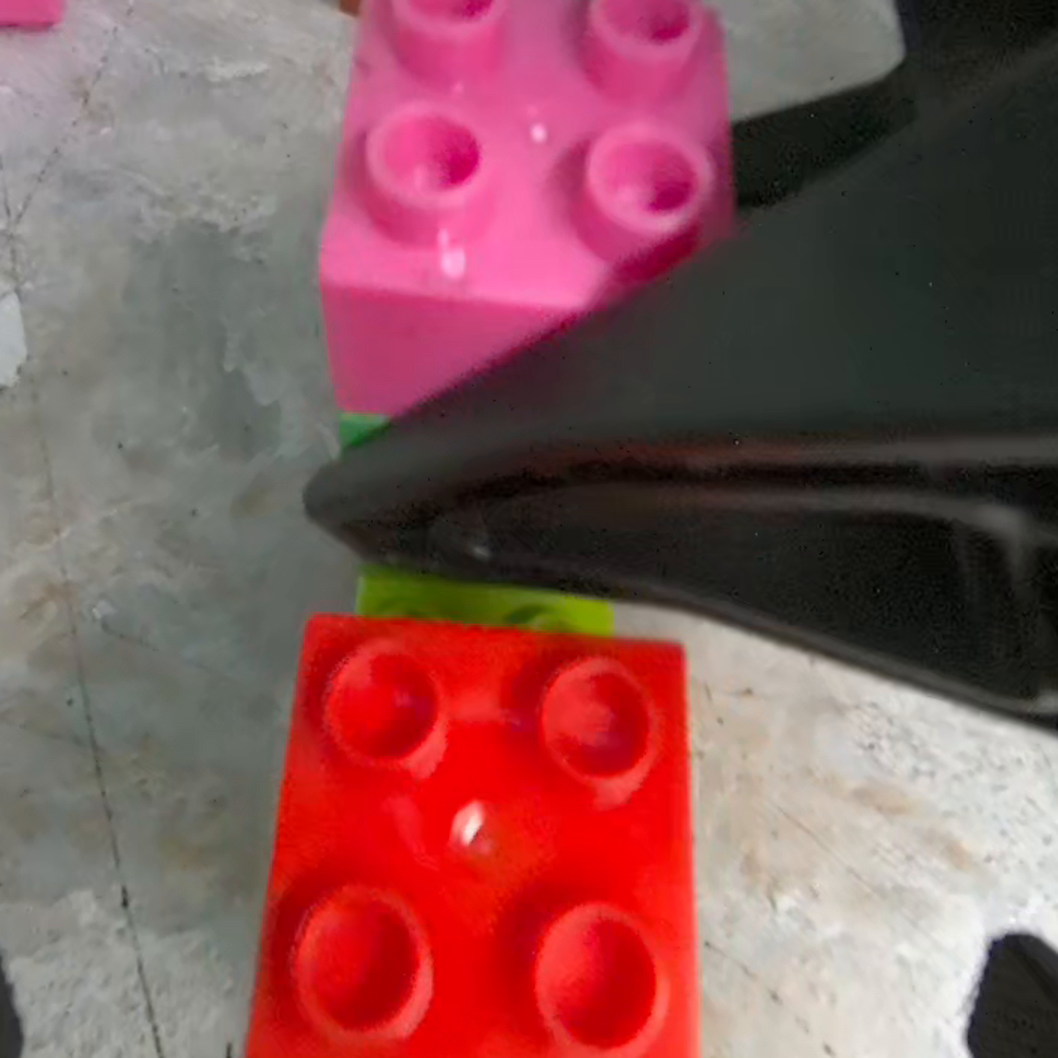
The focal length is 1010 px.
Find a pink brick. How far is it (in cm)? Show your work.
Position in the image: (535, 136)
Opposite edges: (335, 182), (731, 182)
Apparent size = 731 - 335 = 396 px
Physical size: about 3.1 cm
Depth = focal length * physical size / apparent size = 1010 * 3.1 / 396 = 7.9 cm
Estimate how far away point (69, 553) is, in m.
0.183
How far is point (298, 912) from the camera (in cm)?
7.9
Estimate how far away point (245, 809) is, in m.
0.164
